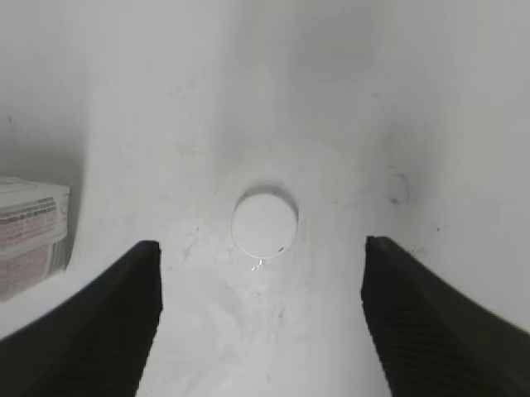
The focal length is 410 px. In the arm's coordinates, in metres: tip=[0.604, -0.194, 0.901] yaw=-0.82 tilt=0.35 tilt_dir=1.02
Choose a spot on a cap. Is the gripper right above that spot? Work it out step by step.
Cap: at (264, 226)
Going straight down, the gripper lands at: (277, 209)
Gap right in the image ≈ -0.007 m
Gap up in the image ≈ -0.009 m
Image right, in the arm's axes = (cos(yaw), sin(yaw)) = (cos(-0.82), sin(-0.82)) = (0.682, -0.731)
Image up, in the arm's axes = (-sin(yaw), cos(yaw)) = (0.731, 0.682)
Move = gap right · image right + gap up · image up = -0.007 · (0.682, -0.731) + (-0.009) · (0.731, 0.682) = (-0.011, -0.001) m
Target = tip + move = (0.604, -0.194) + (-0.011, -0.001) = (0.593, -0.195) m
Distance to move = √((-0.011)² + (-0.001)²) = 0.011 m
Lined up (within 0.02 m)? 0.011 < 0.02, so yes
